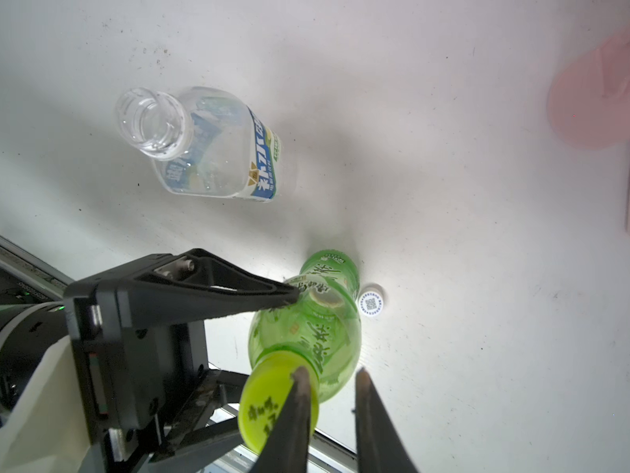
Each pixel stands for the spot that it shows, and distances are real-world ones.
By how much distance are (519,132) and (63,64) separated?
21.77 inches

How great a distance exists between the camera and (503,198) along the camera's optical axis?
0.28 m

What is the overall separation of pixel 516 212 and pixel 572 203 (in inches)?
2.29

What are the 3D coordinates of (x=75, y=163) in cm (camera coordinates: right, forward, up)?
(-30.8, 35.9, 8.8)

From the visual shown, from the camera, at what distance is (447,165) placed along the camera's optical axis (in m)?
0.29

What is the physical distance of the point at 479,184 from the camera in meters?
0.28

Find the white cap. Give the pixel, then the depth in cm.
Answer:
(371, 302), 30.9 cm

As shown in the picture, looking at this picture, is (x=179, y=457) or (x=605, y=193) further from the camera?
(x=605, y=193)

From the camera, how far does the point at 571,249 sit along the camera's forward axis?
0.28 m

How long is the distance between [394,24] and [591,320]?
376mm

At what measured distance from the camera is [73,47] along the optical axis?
34.7 centimetres

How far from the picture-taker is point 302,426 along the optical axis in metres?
0.07

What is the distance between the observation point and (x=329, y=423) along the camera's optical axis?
13.17 inches

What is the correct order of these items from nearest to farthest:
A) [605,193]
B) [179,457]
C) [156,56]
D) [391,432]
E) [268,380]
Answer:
[391,432]
[268,380]
[179,457]
[605,193]
[156,56]

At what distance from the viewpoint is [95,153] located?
353 mm

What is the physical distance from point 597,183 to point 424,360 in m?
0.26

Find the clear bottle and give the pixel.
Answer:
(208, 151)

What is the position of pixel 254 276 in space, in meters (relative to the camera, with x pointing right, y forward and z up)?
(-0.036, 0.161, -0.022)

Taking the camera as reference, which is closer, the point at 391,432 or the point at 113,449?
the point at 391,432
